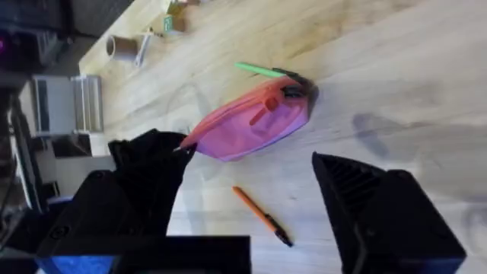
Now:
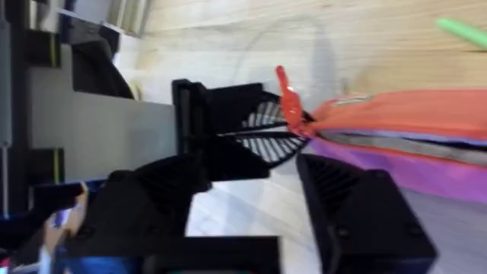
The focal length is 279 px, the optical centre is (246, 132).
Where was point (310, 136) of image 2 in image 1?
[187, 145]
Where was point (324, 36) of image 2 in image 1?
[198, 90]
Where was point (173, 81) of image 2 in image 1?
[109, 142]
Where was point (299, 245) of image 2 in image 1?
[230, 220]
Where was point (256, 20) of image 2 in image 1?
[164, 94]
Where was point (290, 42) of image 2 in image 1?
[184, 100]
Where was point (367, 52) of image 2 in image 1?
[218, 91]
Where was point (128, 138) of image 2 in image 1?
[87, 174]
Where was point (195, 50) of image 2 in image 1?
[138, 125]
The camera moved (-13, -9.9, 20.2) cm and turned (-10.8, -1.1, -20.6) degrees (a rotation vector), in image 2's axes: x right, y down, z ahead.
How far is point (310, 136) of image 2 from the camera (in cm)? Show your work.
Match in image 1: (187, 145)
Lens distortion: small
Without the rotation = (187, 145) rotated by (10.8, 1.1, 20.6) degrees = (200, 72)
Parallax in x = 200 − 310 = -110 px
Pixels from centre = 200 − 246 = -46 px
Depth = (focal length × move right − pixels from centre × move ahead) / parallax = (279 × (-13) − (-46) × 20.2) / (-110) = (-3627 − (-929.2)) / (-110) = -2697.8 / (-110) = 24.5 cm
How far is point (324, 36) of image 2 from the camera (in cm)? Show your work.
Match in image 1: (198, 90)
Lens distortion: small
Without the rotation = (198, 90) rotated by (10.8, 1.1, 20.6) degrees = (229, 21)
Parallax in x = 229 − 324 = -95 px
Pixels from centre = 229 − 246 = -17 px
Depth = (focal length × move right − pixels from centre × move ahead) / parallax = (279 × (-13) − (-17) × 20.2) / (-95) = (-3627 − (-343.4)) / (-95) = -3283.6 / (-95) = 34.6 cm
